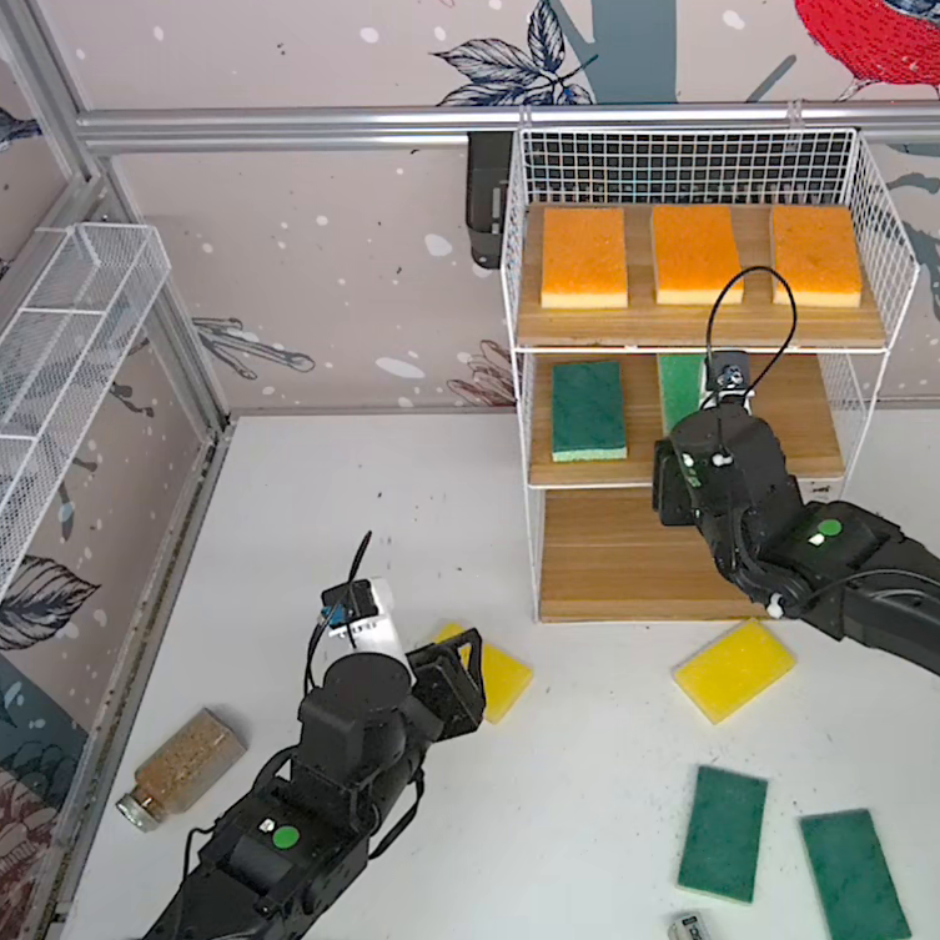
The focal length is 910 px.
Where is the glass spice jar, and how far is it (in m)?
(197, 755), 0.878 m
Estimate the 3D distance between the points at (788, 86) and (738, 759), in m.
0.700
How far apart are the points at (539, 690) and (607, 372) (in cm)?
34.3
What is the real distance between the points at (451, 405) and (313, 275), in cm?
26.1
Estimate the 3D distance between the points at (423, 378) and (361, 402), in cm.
10.3
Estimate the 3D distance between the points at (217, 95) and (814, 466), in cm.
70.9
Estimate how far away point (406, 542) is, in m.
1.100
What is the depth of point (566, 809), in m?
0.890
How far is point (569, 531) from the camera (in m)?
1.087
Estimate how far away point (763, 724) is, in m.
0.948
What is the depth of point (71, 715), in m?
0.959
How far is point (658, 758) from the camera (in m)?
0.922
